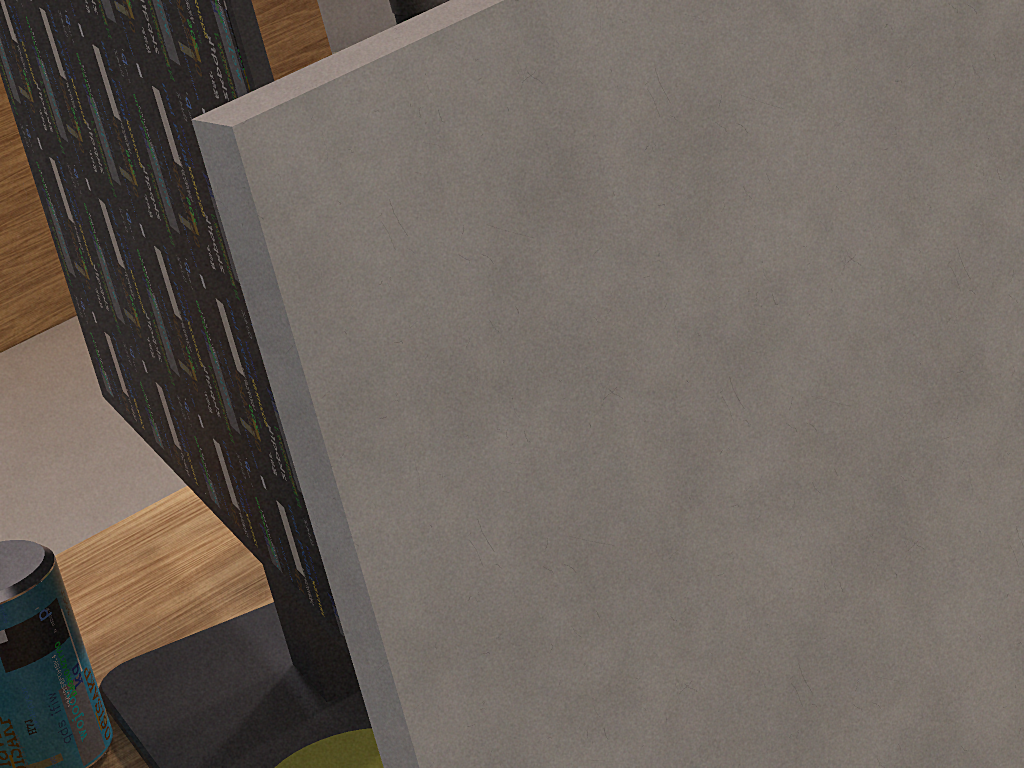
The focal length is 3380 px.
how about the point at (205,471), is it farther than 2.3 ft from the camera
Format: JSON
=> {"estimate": true}
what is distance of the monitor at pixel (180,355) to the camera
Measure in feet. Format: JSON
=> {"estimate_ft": 5.4}
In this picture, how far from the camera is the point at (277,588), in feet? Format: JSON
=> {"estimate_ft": 5.5}
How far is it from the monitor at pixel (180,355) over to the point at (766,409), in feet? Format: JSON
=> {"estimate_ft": 2.2}
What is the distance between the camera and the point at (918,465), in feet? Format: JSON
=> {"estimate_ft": 3.5}
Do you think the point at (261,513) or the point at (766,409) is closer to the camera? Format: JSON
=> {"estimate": "point at (766,409)"}
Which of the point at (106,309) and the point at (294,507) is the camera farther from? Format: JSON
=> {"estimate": "point at (106,309)"}
